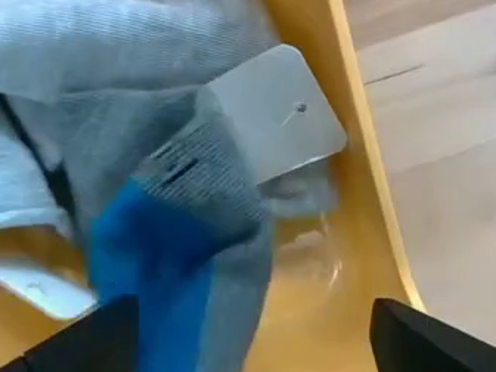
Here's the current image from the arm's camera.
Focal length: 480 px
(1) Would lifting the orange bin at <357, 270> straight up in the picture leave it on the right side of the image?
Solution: yes
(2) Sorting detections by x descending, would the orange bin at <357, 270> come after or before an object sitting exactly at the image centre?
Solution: before
